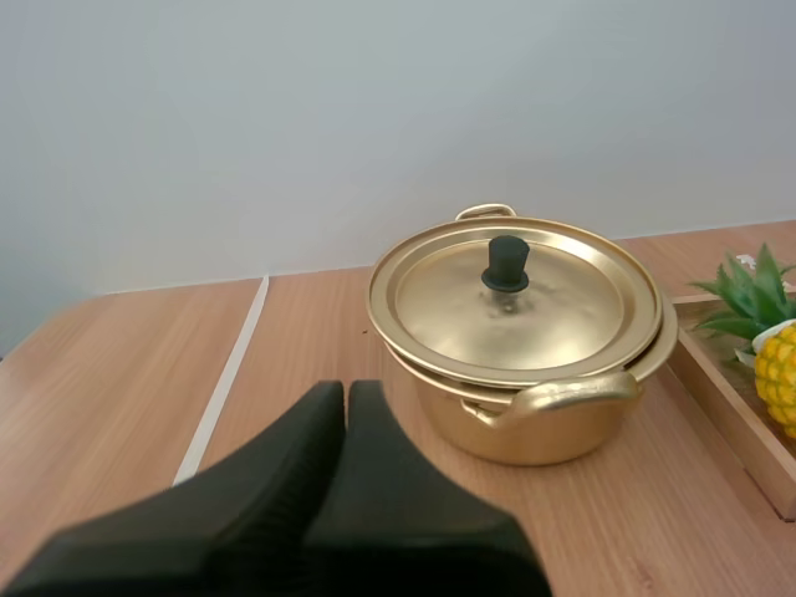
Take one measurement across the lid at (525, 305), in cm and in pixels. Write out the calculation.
Real span: about 16.4 cm
Endpoints: (379, 262), (649, 343)
Apparent span = sqrt((649 - 379)^2 + (343 - 262)^2) = 282 px
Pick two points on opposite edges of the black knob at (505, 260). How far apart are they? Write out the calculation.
Real span: about 3.2 cm
Endpoints: (504, 291), (506, 235)
Apparent span = sqrt((506 - 504)^2 + (291 - 235)^2) = 56 px
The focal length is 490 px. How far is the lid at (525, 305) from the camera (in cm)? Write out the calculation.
Depth = focal length * real span / apparent span = 490 * 16.4 / 282 = 28.5 cm
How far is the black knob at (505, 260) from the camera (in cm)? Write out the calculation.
Depth = focal length * real span / apparent span = 490 * 3.2 / 56 = 28.0 cm
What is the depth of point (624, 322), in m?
0.263
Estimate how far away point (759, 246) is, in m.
0.449
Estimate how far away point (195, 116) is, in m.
0.414
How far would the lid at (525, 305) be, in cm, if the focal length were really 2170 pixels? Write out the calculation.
Depth = focal length * real span / apparent span = 2170 * 16.4 / 282 = 126.2 cm
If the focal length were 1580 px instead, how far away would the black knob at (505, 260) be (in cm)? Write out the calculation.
Depth = focal length * real span / apparent span = 1580 * 3.2 / 56 = 90.3 cm
